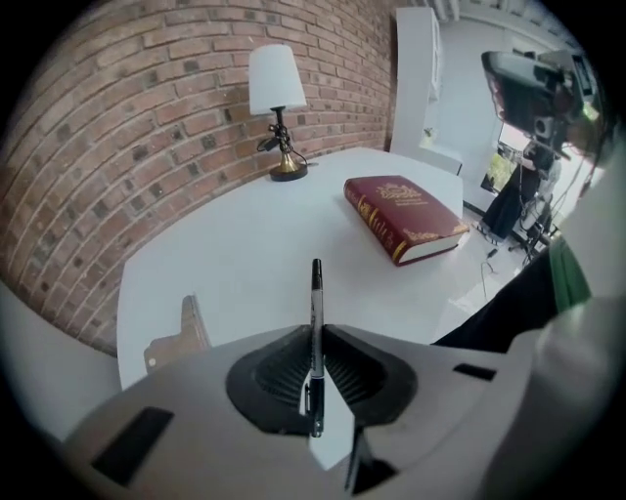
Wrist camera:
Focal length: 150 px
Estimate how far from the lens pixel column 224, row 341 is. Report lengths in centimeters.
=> It's 14.7 centimetres away.
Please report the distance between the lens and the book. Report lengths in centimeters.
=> Somewhere near 20.7 centimetres.
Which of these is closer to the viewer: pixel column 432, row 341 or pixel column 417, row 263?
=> Going with pixel column 432, row 341.
